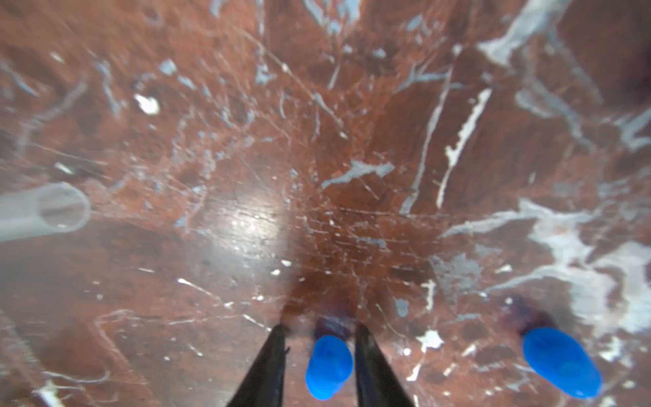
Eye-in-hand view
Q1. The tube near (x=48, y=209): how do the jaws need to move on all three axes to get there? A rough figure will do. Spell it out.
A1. left: four inches / up: two inches / forward: one inch

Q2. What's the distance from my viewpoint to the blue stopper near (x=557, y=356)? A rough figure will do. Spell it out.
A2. three inches

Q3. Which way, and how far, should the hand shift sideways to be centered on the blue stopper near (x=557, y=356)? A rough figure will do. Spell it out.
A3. right: three inches

